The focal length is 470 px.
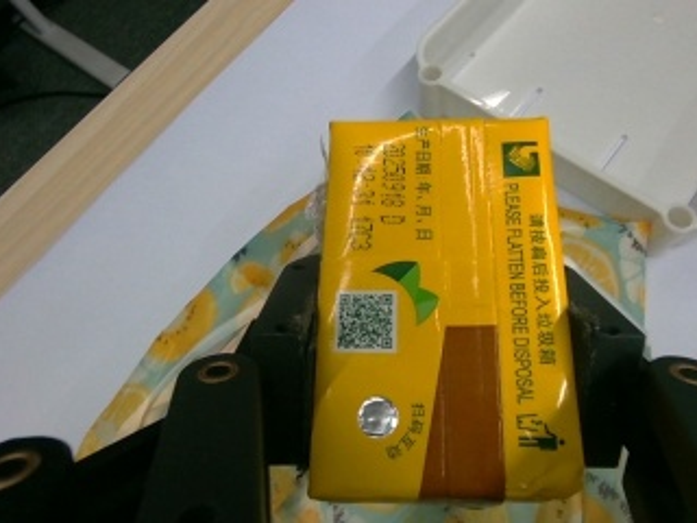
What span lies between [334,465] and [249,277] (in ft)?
0.678

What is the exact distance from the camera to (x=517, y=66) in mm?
321

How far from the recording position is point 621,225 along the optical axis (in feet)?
0.787

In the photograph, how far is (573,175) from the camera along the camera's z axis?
25.8 centimetres

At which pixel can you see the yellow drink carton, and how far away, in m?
(447,303), 0.079 m

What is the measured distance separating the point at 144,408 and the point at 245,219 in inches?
4.98

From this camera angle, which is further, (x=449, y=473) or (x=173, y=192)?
(x=173, y=192)

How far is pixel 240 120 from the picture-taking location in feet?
1.123

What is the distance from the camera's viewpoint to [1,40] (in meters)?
1.424

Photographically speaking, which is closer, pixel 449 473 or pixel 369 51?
pixel 449 473

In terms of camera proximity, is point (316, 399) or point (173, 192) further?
point (173, 192)

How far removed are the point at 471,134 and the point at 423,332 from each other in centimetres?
4.0

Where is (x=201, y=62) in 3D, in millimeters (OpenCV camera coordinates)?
(-120, -164, 395)

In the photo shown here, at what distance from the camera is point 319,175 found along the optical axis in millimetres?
315

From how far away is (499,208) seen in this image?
8.4 centimetres

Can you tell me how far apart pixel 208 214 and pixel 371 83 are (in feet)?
0.479

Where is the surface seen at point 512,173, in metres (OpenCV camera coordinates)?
(0.031, -0.016, 0.086)

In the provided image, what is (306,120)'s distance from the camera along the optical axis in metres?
0.333
